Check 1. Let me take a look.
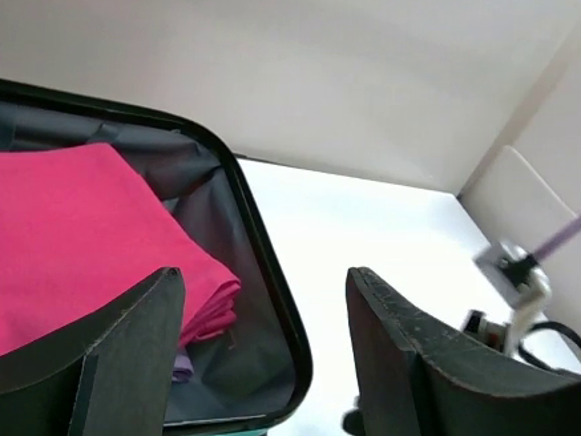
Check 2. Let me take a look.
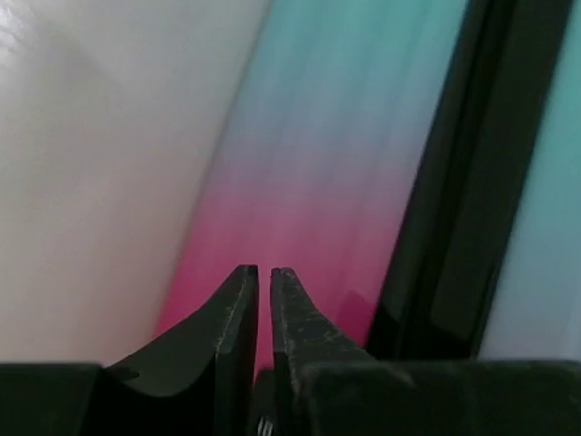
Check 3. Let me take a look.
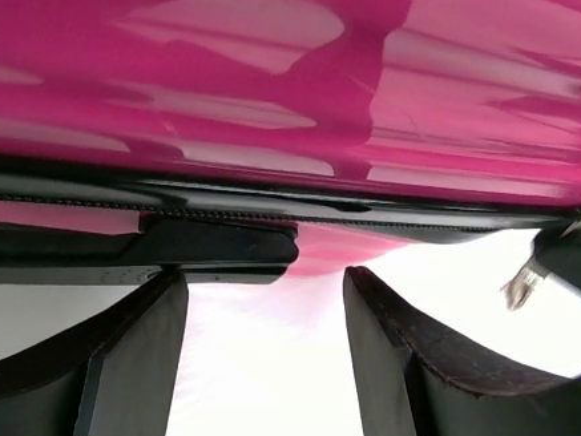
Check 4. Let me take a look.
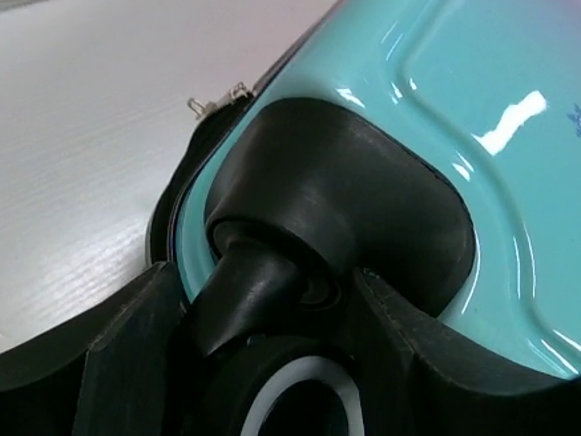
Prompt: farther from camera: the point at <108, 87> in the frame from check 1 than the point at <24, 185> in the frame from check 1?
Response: yes

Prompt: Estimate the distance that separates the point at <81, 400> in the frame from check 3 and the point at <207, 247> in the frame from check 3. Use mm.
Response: 69

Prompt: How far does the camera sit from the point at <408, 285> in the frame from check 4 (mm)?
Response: 151

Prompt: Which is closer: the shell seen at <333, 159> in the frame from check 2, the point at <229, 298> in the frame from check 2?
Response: point at <229, 298> in the frame from check 2

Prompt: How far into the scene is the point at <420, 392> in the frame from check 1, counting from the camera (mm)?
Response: 73

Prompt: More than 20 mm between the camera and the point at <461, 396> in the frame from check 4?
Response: yes

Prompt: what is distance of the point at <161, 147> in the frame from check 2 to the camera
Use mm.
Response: 200

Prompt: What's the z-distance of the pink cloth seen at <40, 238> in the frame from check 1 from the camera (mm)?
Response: 466

